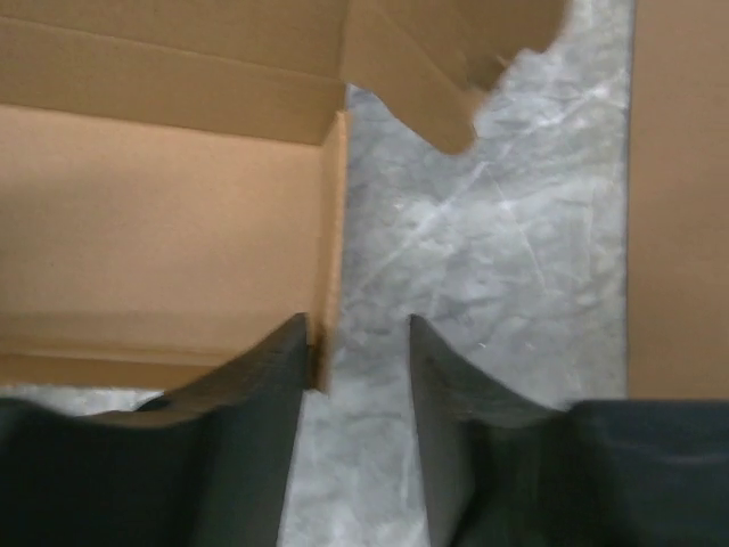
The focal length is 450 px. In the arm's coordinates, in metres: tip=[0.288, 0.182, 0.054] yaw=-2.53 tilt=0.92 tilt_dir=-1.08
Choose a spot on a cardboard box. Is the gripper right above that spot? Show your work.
Cardboard box: pixel (173, 130)
Spot straight below the gripper: (345, 317)
Error right in the image ≈ -0.071 m
Error up in the image ≈ 0.077 m
Image right, in the arm's axes = (cos(yaw), sin(yaw)) = (cos(-2.53), sin(-2.53)) = (-0.819, -0.574)
Image up, in the arm's axes = (-sin(yaw), cos(yaw)) = (0.574, -0.819)
Move = error right * image right + error up * image up = -0.071 * (-0.819, -0.574) + 0.077 * (0.574, -0.819) = (0.102, -0.022) m
Target = tip + move = (0.288, 0.182) + (0.102, -0.022) = (0.390, 0.160) m
Length of the move = sqrt(0.102^2 + (-0.022)^2) = 0.104 m
Lined up (within 0.02 m)? 0.104 >= 0.02, so no
